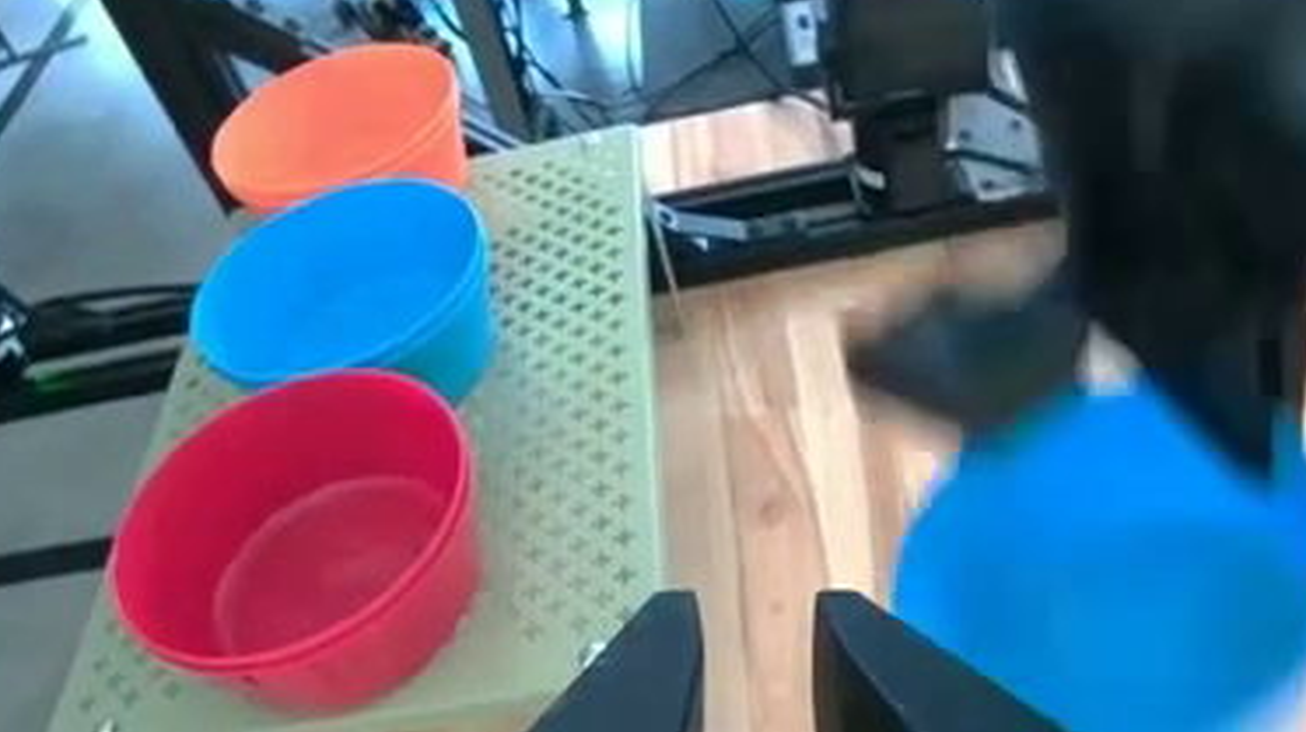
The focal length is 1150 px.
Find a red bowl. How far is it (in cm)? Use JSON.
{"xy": [295, 548], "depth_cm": 40.7}
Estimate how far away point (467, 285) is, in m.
0.429
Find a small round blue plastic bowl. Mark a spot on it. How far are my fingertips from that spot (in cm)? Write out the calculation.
Where the fingertips would meet: at (783, 656), depth ≈ 10.9 cm
Small round blue plastic bowl: at (348, 288), depth ≈ 47.5 cm
Forward = object depth − fingertip depth = 47.5 − 10.9 = 36.6 cm
Right of the fingertips ≈ -14.5 cm
Down from the fingertips ≈ -9.0 cm
Distance = √(forward² + right² + down²) = √(36.6² + (-14.5)² + (-9.0)²) = 40.4 cm
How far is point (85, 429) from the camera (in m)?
2.149
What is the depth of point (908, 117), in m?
0.635
